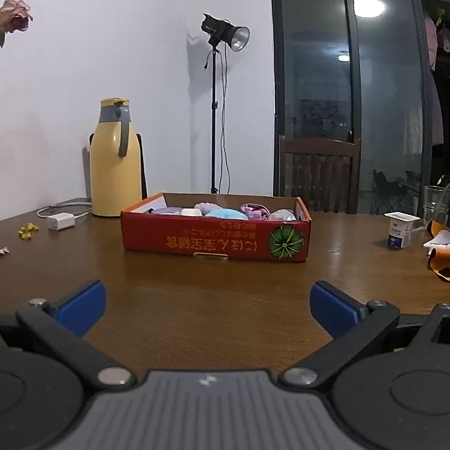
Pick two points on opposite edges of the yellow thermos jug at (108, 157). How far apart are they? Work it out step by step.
Real size: about 14.2 cm
Endpoints: (89, 159), (142, 155)
Size in pixels = sqrt((142 - 89)^2 + (159 - 155)^2) = 53 px
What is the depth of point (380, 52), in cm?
187.4
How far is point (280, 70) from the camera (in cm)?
207.8
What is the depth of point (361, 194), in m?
2.175
